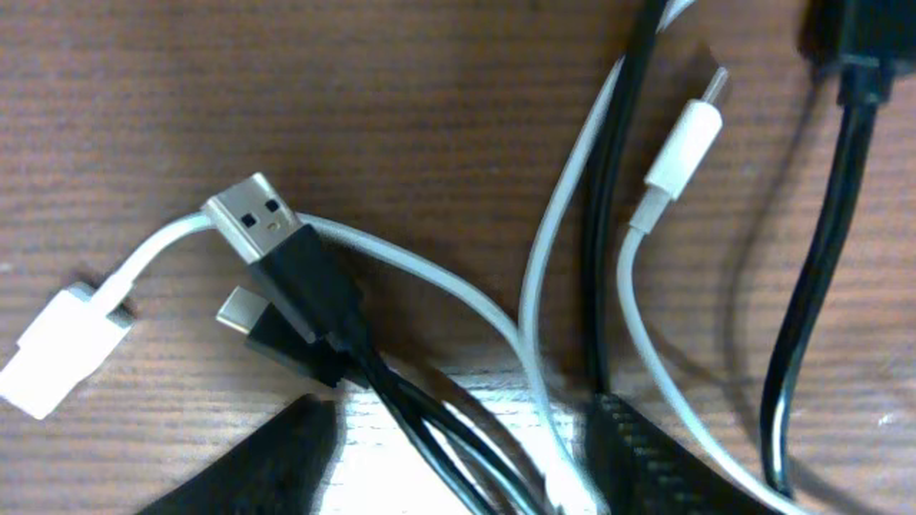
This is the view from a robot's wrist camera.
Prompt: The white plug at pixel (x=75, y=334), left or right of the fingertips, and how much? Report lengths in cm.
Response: 7.8 left

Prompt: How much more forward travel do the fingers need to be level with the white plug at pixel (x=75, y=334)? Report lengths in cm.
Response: 0.7

